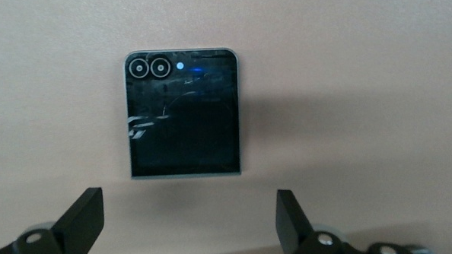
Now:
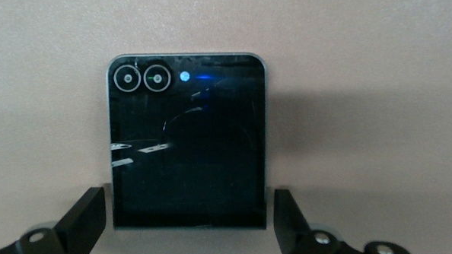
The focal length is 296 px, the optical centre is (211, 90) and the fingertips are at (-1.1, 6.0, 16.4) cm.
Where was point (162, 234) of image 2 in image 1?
[166, 185]
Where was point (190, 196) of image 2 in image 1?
[186, 154]
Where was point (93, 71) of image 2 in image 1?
[110, 64]
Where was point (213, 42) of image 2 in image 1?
[200, 40]
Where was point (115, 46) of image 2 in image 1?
[126, 44]
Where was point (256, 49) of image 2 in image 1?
[231, 45]
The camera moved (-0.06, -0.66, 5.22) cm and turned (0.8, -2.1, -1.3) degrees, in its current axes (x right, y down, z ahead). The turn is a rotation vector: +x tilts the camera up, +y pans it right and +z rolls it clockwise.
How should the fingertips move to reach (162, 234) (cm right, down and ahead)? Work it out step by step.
Same point in image 1: (166, 185)
Lens distortion: small
Corrected for the turn = (166, 185) rotated by (-0.8, 2.1, 1.3) degrees = (175, 188)
Disparity in y = 188 − 234 = -46 px
Pixels from centre = 188 − 90 = 98 px
Depth = (focal length × move down − pixels from centre × move ahead) / disparity = (296 × (-0.66) − 98 × 5.22) / (-46) = (-195.36 − 511.56) / (-46) = -706.92 / (-46) = 15.4 cm
Right of the camera = (x − centre x) × depth / focal length = (162 − 211) × 15.4 / 296 = -2.5 cm
Down from the camera = (y − centre y) × depth / focal length = (234 − 90) × 15.4 / 296 = 7.5 cm
Offset = (right, down, depth) − fingertips = (-2.5, 7.5, 15.4) − (-1.1, 6.0, 16.4) = (-1.4, 1.5, -1.0) cm
Between the fingers? maybe
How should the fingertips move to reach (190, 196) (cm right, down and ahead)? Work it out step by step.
Same point in image 1: (186, 154)
Lens distortion: small
Corrected for the turn = (186, 154) rotated by (-0.8, 2.1, 1.3) degrees = (195, 158)
Disparity in y = 158 − 196 = -38 px
Pixels from centre = 158 − 90 = 68 px
Depth = (focal length × move down − pixels from centre × move ahead) / disparity = (296 × (-0.66) − 68 × 5.22) / (-38) = (-195.36 − 354.96) / (-38) = -550.32 / (-38) = 14.5 cm
Right of the camera = (x − centre x) × depth / focal length = (190 − 211) × 14.5 / 296 = -1.0 cm
Down from the camera = (y − centre y) × depth / focal length = (196 − 90) × 14.5 / 296 = 5.2 cm
Offset = (right, down, depth) − fingertips = (-1.0, 5.2, 14.5) − (-1.1, 6.0, 16.4) = (0.1, -0.8, -1.9) cm
Between the fingers? yes
